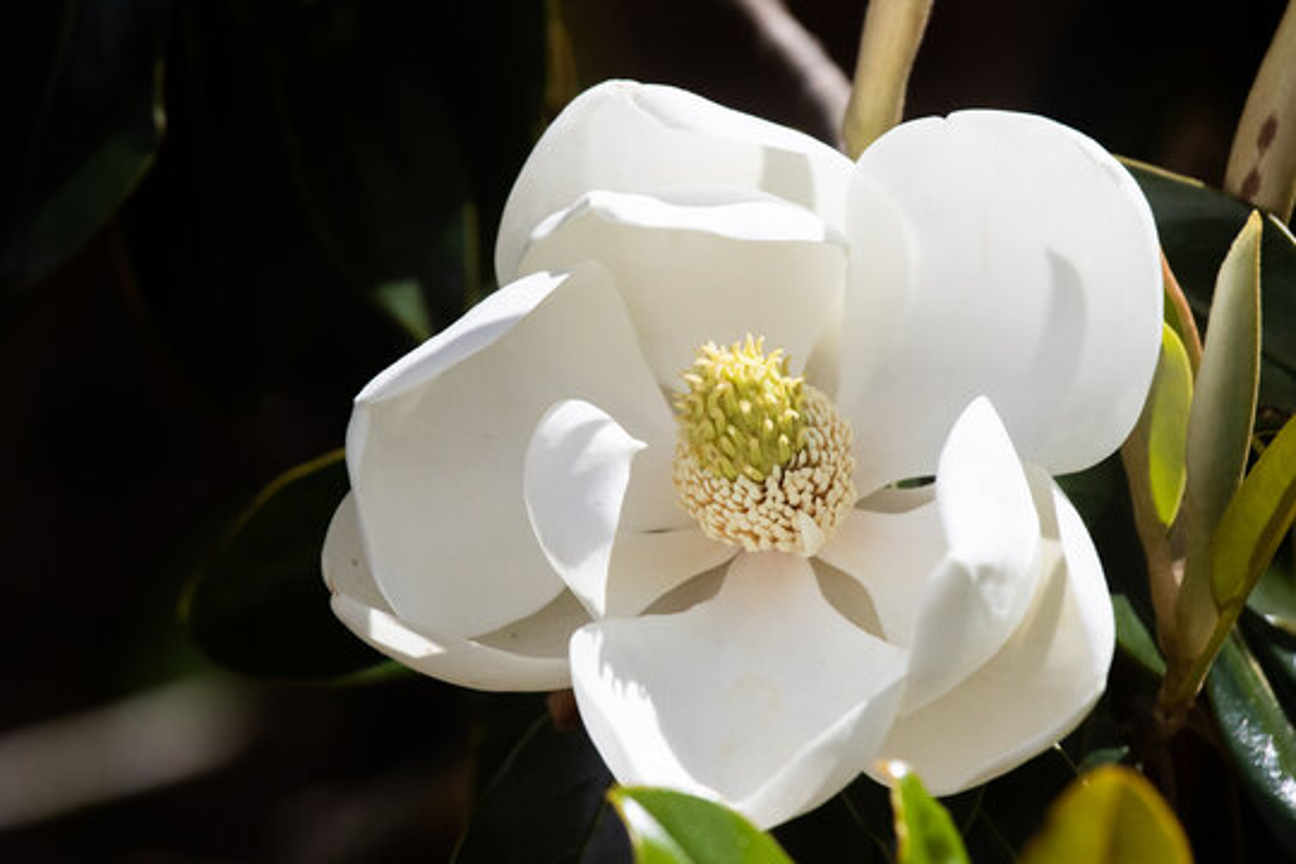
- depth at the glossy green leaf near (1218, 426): 573 mm.
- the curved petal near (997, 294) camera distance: 602 mm.
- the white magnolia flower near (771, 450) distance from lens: 640 mm.
